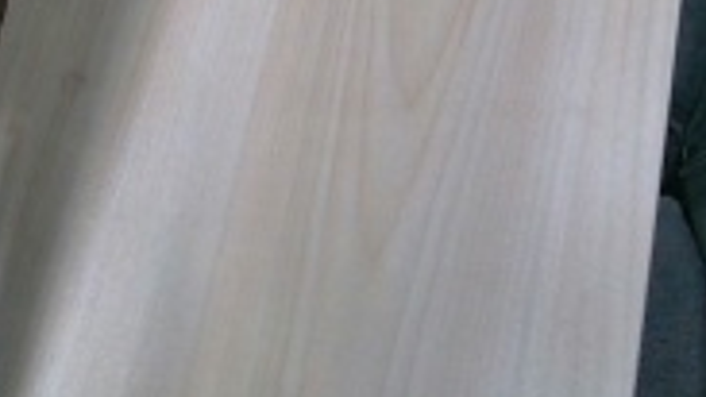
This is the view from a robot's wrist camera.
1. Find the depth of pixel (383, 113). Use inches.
8.3 inches.
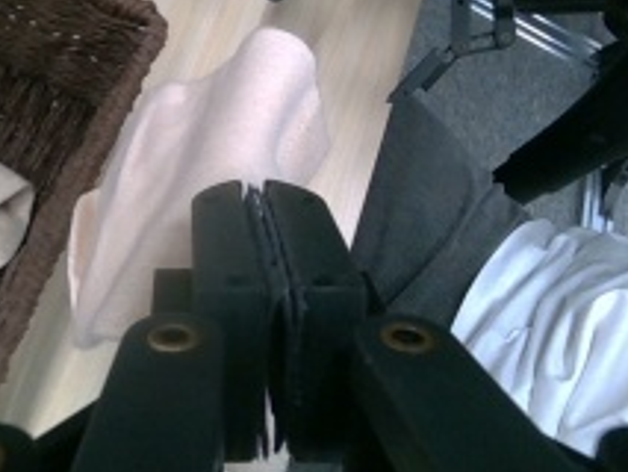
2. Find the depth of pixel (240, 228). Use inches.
3.6 inches.
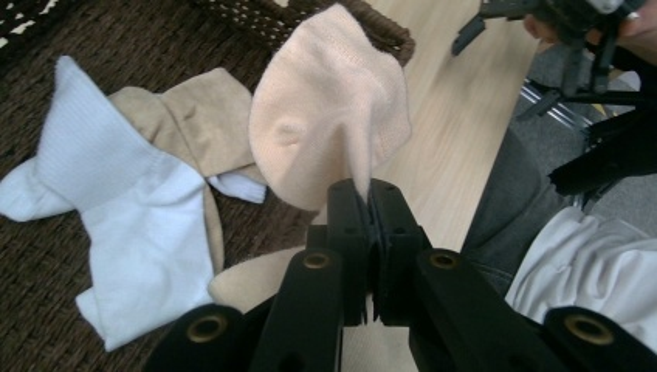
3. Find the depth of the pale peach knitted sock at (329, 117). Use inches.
4.6 inches.
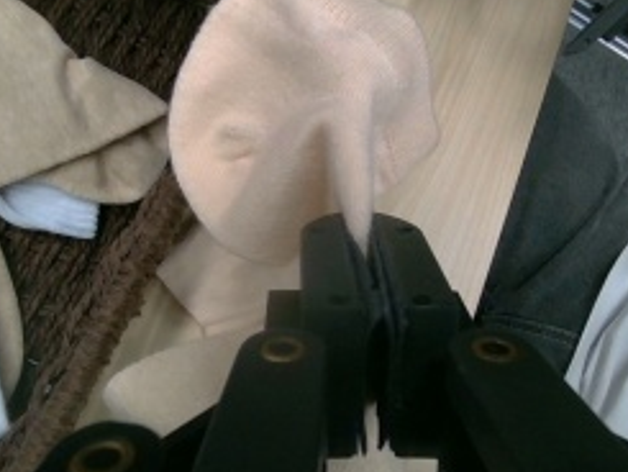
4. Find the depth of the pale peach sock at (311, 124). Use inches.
4.5 inches.
